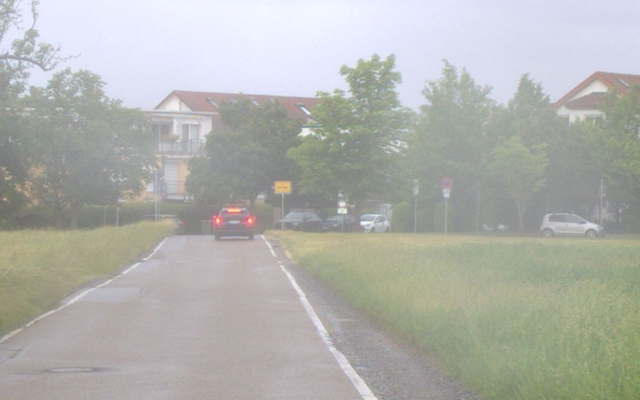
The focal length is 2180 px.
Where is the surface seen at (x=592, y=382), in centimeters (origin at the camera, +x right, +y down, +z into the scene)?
(196, 130, 1571)

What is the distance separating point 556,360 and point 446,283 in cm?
1597

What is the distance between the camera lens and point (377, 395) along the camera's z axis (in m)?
19.2

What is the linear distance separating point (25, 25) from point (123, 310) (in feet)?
27.7

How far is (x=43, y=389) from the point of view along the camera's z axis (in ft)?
65.1

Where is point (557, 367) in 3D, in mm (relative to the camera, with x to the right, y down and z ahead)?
(1903, 1339, 17518)

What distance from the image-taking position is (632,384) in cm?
1477

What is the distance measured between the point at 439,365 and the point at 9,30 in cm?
1854

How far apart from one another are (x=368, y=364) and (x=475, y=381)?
290 centimetres

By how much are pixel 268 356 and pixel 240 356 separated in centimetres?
32

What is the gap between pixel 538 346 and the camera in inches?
718

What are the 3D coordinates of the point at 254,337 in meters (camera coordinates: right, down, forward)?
(-0.82, 1.71, 27.16)

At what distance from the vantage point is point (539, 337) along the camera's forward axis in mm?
21358

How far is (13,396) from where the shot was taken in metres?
19.2

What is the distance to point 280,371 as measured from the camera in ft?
72.8

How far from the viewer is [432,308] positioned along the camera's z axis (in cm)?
2827

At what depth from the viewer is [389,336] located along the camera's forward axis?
2795 cm
